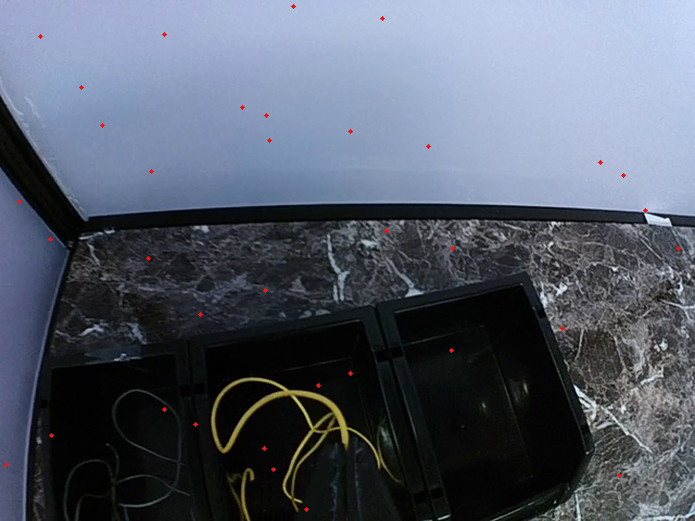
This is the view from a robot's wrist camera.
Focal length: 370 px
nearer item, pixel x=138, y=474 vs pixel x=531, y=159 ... Pixel x=138, y=474
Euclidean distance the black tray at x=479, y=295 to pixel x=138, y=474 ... 29.4 cm
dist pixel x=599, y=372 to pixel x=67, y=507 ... 45.6 cm
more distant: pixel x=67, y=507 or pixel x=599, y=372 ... Pixel x=599, y=372
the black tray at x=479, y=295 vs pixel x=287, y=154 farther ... Pixel x=287, y=154
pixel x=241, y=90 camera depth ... 27.1 cm
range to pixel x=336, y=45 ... 24.3 cm
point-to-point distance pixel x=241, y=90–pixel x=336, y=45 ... 8.4 cm
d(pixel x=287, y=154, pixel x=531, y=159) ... 25.2 cm
